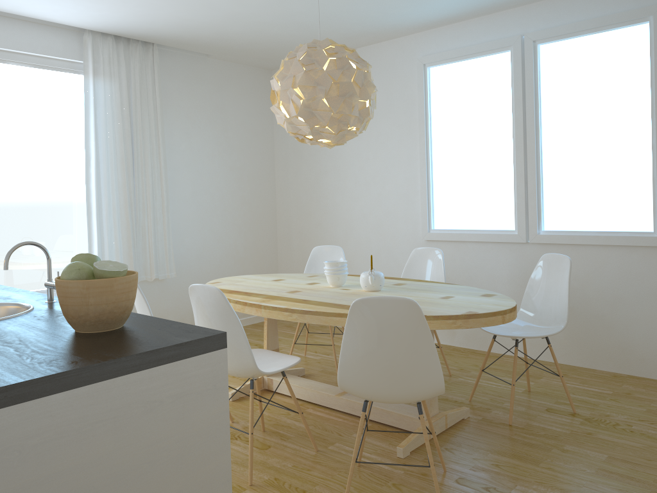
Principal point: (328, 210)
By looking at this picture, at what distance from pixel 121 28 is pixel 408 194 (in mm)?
2766

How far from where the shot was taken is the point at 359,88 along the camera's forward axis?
3190mm

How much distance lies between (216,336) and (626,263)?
3.43 m

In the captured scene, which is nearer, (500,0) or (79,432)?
(79,432)

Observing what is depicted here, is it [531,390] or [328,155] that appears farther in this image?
[328,155]

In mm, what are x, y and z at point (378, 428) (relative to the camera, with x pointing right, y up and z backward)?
(279, -1205, -3142)

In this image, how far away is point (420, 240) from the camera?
16.4ft

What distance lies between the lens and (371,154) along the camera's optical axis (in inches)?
210

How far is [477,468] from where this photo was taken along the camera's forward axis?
264cm

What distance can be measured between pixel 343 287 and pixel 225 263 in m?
2.46

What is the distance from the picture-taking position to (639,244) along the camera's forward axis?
3807 millimetres

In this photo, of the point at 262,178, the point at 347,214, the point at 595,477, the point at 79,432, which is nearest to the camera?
the point at 79,432

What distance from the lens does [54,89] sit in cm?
455

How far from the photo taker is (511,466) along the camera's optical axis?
8.72 feet

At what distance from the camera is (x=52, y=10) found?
4.11 m

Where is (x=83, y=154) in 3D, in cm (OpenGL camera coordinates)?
(-204, 47, -472)

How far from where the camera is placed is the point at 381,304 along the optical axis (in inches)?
84.8

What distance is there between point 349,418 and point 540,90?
2744 mm

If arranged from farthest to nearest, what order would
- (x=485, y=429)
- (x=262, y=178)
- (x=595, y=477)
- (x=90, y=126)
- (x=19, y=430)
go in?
(x=262, y=178) → (x=90, y=126) → (x=485, y=429) → (x=595, y=477) → (x=19, y=430)

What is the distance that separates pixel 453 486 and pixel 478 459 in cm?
31

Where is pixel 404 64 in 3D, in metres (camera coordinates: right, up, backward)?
(0.68, 1.30, -5.05)

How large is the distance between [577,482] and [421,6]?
10.7 feet

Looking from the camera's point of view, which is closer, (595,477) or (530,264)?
(595,477)
